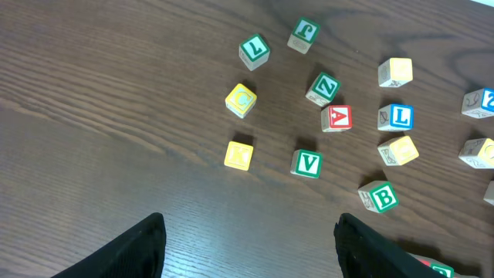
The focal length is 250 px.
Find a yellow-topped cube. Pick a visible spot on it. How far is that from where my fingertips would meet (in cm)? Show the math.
Where the fingertips would meet: pixel (246, 228), depth ~ 9.5 cm
Yellow-topped cube: pixel (398, 151), depth ~ 31.6 cm
Ahead = object depth - fingertip depth = 31.6 - 9.5 = 22.1 cm
Right of the fingertips ~ 19.0 cm
Down from the fingertips ~ -1.8 cm
Distance = sqrt(ahead**2 + right**2 + down**2) = sqrt(22.1**2 + 19.0**2 + (-1.8)**2) = 29.2 cm
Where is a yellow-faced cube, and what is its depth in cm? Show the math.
Pixel: (239, 151)
Edges: (227, 153), (251, 159)
Size in the image = sqrt((251 - 227)**2 + (159 - 153)**2) = 25 px
Actual size ~ 3.0 cm
Depth = focal length * actual size / size in the image = 250 * 3.0 / 25 = 30.0 cm
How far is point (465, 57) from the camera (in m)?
0.37
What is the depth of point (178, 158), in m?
0.33
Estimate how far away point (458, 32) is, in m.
0.37
